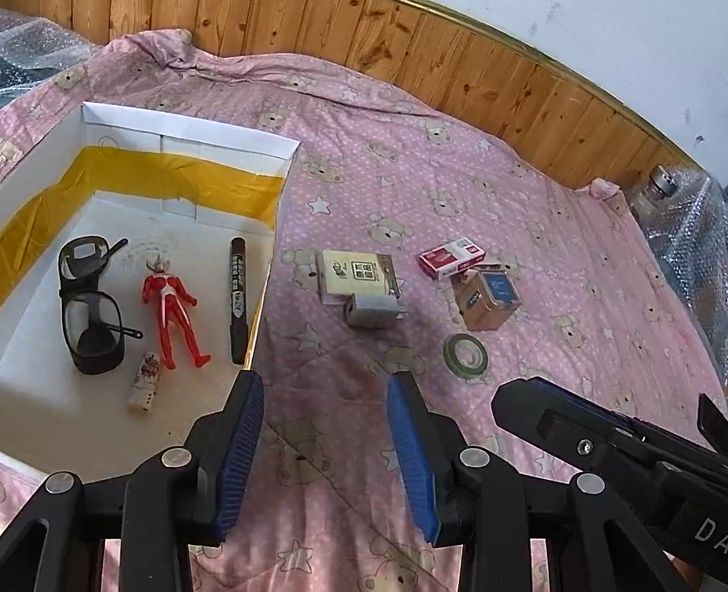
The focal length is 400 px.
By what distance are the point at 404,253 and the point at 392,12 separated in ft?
1.354

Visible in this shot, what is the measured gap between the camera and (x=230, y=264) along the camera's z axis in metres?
0.372

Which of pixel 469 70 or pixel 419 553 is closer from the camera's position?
pixel 419 553

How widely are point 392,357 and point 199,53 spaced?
0.602 m

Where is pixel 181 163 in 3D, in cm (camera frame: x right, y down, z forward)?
(-17.3, -12.6, 33.8)

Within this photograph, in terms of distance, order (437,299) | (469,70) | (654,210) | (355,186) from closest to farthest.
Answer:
(437,299) → (355,186) → (469,70) → (654,210)

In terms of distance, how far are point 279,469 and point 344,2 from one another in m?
0.649

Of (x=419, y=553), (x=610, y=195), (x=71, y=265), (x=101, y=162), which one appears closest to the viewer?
(x=419, y=553)

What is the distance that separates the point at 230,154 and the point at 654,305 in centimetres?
73.1

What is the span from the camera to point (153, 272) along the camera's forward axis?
338 mm

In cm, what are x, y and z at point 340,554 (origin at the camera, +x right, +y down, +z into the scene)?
(-1.3, 18.7, 24.6)

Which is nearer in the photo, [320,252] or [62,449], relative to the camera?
[62,449]

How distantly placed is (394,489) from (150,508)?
0.272 m

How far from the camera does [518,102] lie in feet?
2.119

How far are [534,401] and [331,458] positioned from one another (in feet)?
0.677

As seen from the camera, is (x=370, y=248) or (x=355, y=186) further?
(x=355, y=186)

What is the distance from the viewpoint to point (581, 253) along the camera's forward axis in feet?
2.019

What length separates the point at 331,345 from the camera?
35.8 cm

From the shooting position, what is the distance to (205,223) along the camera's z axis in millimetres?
389

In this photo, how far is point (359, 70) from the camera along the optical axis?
61.6cm

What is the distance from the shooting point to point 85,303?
28.0cm

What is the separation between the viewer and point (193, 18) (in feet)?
1.704

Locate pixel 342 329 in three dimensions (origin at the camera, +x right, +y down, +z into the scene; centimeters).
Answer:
(-2.0, 3.1, 37.3)
